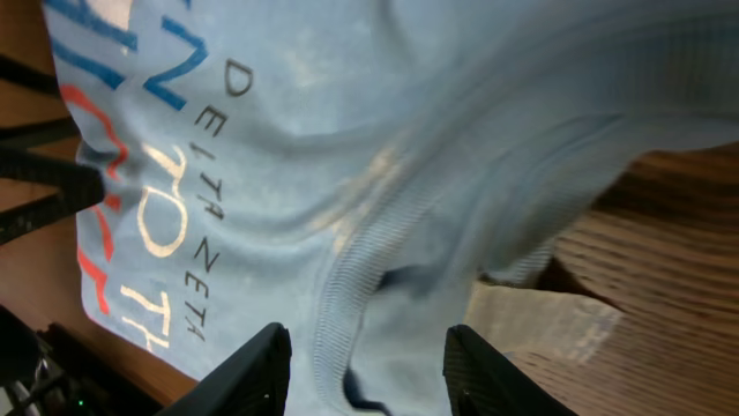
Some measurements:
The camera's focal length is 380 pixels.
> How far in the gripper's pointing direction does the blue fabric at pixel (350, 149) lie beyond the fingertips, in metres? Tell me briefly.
Around 0.061 metres forward.
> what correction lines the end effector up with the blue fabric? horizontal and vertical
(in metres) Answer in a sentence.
Shift it 0.006 metres to the left and 0.033 metres up.
